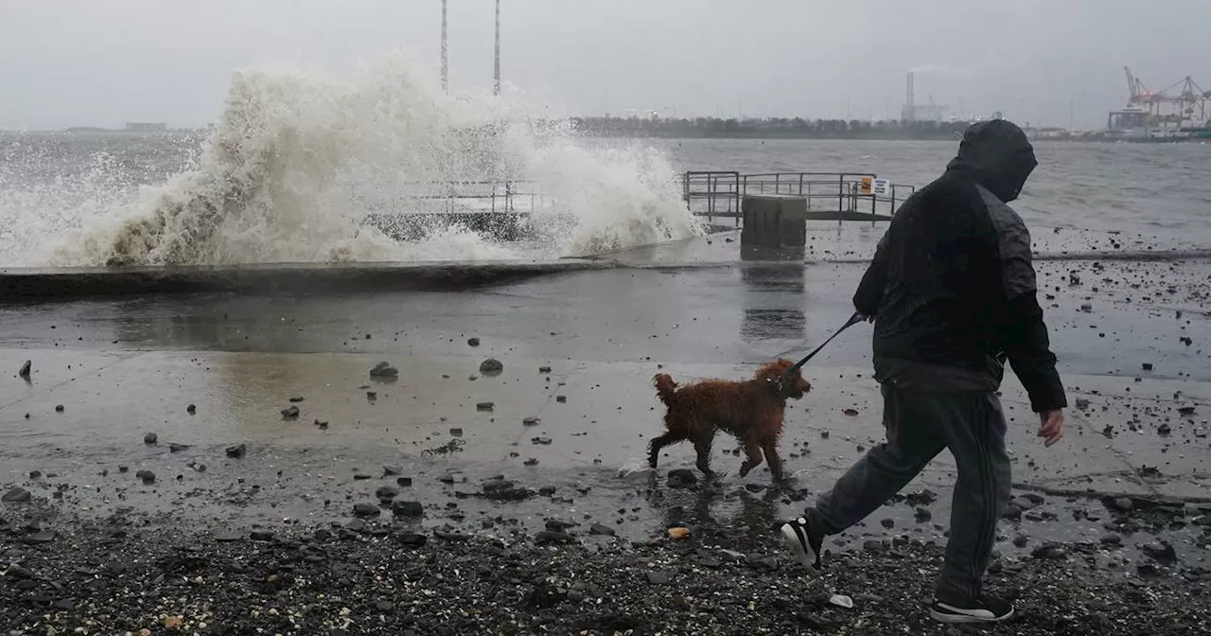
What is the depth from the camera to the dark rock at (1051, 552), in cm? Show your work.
Edges: (1032, 551), (1066, 552)
True size parallel to the image plane: about 13.9 cm
Size in the image = sqrt((1066 - 1032)^2 + (552 - 551)^2) = 34 px
Focal length: about 1030 px
Depth = focal length * true size / size in the image = 1030 * 13.9 / 34 = 421.1 cm
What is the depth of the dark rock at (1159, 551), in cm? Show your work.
Edges: (1142, 552), (1175, 552)
True size parallel to the image plane: about 13.3 cm
Size in the image = 1175 - 1142 = 33 px
Depth = focal length * true size / size in the image = 1030 * 13.3 / 33 = 415.1 cm
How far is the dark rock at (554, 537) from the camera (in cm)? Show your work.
Edges: (534, 537), (574, 537)
True size parallel to the image plane: about 16.4 cm
Size in the image = 574 - 534 = 40 px
Depth = focal length * true size / size in the image = 1030 * 16.4 / 40 = 422.3 cm
